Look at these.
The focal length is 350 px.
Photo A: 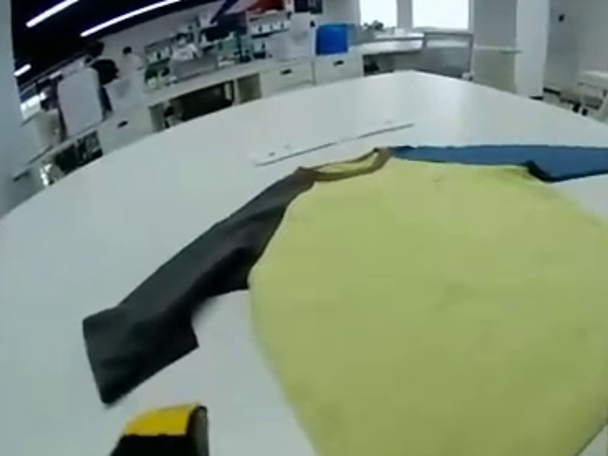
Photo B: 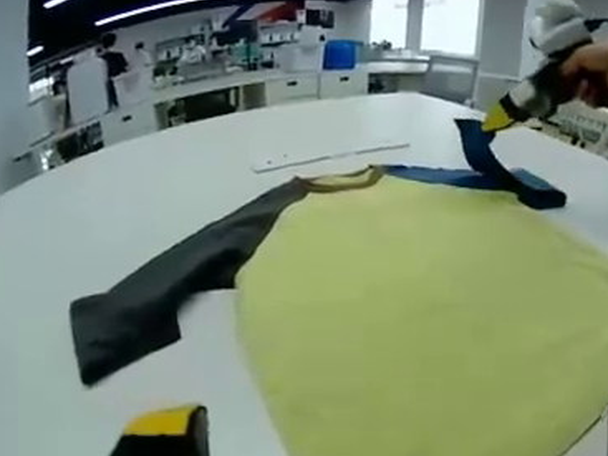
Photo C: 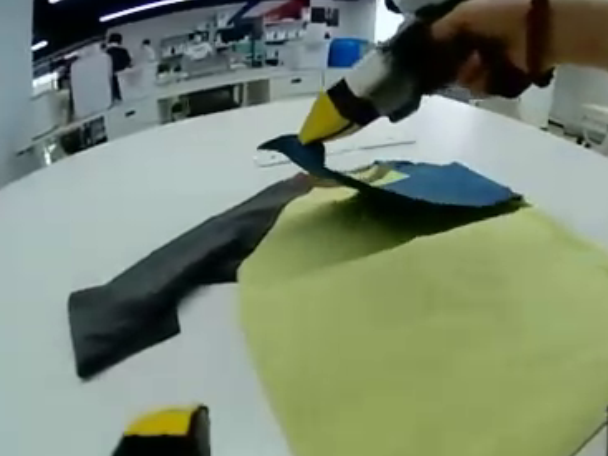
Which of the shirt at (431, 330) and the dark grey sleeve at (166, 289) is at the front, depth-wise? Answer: the shirt
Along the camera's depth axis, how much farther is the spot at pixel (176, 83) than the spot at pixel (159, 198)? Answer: 2.071 metres
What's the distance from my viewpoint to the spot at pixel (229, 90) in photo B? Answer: 3.290 metres
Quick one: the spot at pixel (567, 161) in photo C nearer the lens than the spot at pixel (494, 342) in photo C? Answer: no
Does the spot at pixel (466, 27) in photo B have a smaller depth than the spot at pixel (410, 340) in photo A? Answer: no
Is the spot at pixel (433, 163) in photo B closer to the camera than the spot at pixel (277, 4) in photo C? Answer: yes
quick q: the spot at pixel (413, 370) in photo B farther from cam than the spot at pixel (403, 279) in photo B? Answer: no
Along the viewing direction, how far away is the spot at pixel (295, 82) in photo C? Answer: 2.382 metres
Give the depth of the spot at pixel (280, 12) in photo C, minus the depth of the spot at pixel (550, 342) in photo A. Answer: 5.928 metres
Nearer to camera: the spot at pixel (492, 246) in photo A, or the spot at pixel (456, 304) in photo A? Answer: the spot at pixel (456, 304) in photo A
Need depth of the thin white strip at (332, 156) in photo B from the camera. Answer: 0.602 metres
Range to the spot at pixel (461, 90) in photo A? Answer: 0.868 metres
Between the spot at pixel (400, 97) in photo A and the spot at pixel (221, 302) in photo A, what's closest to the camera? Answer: the spot at pixel (221, 302) in photo A
